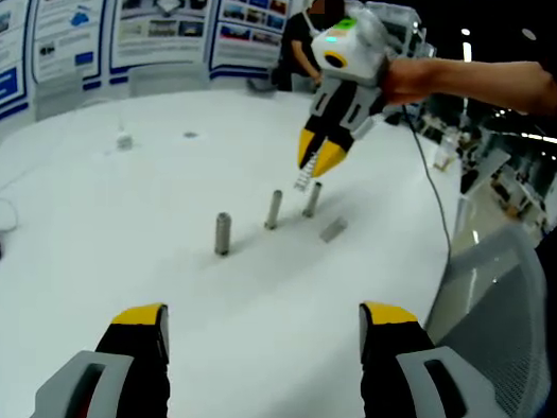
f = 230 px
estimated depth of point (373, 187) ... 47.5 cm
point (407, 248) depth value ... 32.9 cm
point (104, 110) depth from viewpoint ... 59.2 cm
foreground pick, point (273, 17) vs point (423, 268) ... point (423, 268)
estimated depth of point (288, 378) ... 15.7 cm
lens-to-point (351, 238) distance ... 32.3 cm
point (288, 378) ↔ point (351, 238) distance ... 21.9 cm
